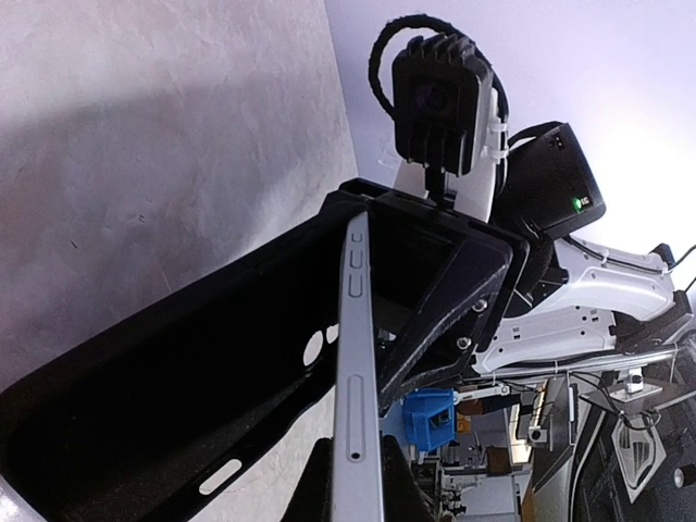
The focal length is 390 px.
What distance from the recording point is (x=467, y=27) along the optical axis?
0.49m

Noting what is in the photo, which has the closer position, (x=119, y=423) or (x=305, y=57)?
(x=119, y=423)

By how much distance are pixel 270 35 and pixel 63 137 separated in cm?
22.9

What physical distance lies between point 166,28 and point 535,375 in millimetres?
876

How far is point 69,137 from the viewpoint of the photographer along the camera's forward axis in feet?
0.34

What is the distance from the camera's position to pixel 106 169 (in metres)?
0.12

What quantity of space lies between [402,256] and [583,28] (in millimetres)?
571

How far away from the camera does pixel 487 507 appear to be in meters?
2.99

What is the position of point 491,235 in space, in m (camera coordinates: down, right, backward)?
(-0.012, 0.063, -0.164)

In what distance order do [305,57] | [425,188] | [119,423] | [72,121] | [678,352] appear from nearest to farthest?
[119,423] → [72,121] → [425,188] → [305,57] → [678,352]

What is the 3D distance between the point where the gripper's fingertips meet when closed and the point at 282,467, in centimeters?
18.0

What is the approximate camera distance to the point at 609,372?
730mm

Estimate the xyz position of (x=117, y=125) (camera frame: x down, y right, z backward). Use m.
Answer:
(-0.054, -0.092, -0.127)

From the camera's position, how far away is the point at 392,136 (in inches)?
23.53

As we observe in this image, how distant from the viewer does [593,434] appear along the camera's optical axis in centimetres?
375.9

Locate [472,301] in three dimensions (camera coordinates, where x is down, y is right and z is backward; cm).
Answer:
(1.5, 4.7, -14.0)

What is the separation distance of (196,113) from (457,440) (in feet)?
13.18

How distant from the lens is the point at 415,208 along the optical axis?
0.18m

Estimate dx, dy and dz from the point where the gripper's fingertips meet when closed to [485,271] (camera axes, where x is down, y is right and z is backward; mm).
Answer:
(-47, 52, -51)

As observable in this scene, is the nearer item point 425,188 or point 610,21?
point 425,188

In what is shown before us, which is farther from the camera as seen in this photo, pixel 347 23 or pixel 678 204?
pixel 678 204

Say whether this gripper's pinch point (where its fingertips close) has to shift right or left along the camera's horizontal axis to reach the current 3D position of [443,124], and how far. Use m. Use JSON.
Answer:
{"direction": "right", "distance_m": 0.034}

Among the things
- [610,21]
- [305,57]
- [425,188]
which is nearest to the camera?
[425,188]

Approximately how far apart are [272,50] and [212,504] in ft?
1.04

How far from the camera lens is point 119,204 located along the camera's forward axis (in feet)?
0.42

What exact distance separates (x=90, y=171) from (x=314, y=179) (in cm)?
26.2

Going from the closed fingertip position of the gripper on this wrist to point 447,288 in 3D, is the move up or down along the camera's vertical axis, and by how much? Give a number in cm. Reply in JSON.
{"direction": "up", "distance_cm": 4.1}
